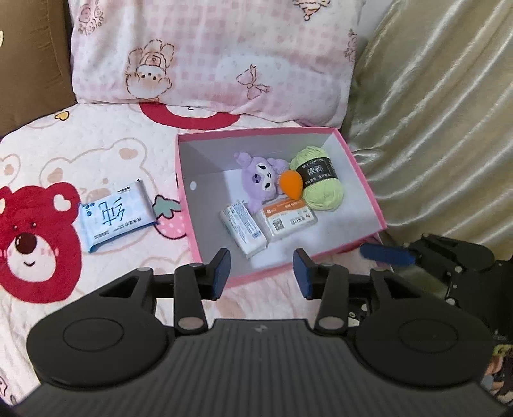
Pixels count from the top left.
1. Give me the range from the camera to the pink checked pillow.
Around 16.8 inches.
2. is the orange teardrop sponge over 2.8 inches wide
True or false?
false
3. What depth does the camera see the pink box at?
Close to 15.8 inches.
